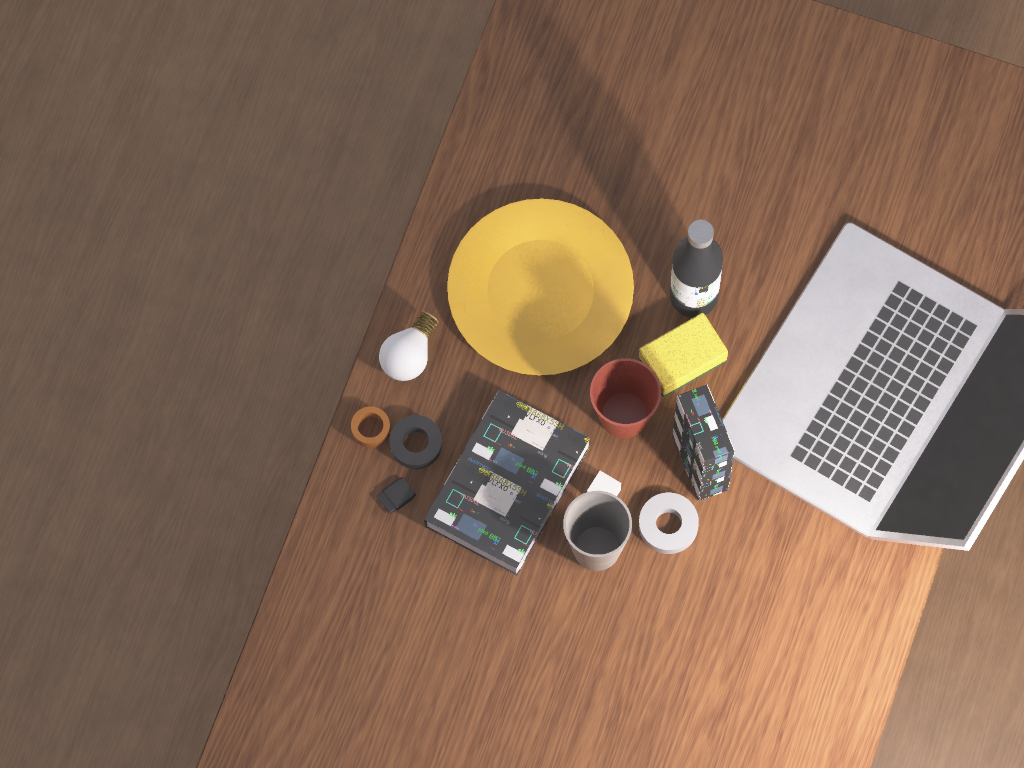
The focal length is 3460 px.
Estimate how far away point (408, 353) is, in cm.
419.2
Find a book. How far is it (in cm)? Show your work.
Position in the image: (507, 482)
Opposite edges: (469, 550), (545, 414)
Apparent size = sqrt((545 - 469)^2 + (550 - 414)^2) = 156 px
Actual size ≈ 19.2 cm
Depth = focal length * actual size / apparent size = 3460 * 19.2 / 156 = 425.8 cm
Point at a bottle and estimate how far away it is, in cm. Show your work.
Position in the image: (696, 271)
Opposite edges: (672, 266), (721, 271)
Apparent size = sqrt((721 - 672)^2 + (271 - 266)^2) = 49 px
Actual size ≈ 6.0 cm
Depth = focal length * actual size / apparent size = 3460 * 6.0 / 49 = 423.7 cm
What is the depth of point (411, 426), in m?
4.205
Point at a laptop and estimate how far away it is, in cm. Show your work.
Position in the image: (888, 398)
Opposite edges: (828, 514), (962, 285)
Apparent size = sqrt((962 - 828)^2 + (514 - 285)^2) = 265 px
Actual size ≈ 33.7 cm
Depth = focal length * actual size / apparent size = 3460 * 33.7 / 265 = 440.0 cm
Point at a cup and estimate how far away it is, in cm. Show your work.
Position in the image: (597, 529)
Opposite edges: (577, 560), (613, 495)
Apparent size = sqrt((613 - 577)^2 + (560 - 495)^2) = 74 px
Actual size ≈ 8.9 cm
Depth = focal length * actual size / apparent size = 3460 * 8.9 / 74 = 416.1 cm
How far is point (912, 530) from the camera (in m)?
4.089
